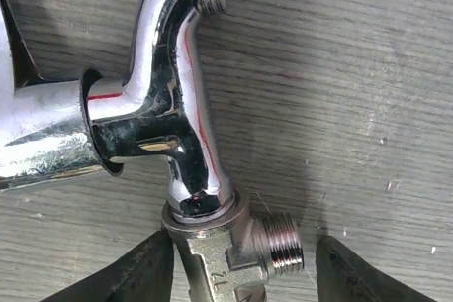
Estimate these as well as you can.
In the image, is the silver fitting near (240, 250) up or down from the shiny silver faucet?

Down

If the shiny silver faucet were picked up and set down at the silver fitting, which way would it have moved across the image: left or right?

Right

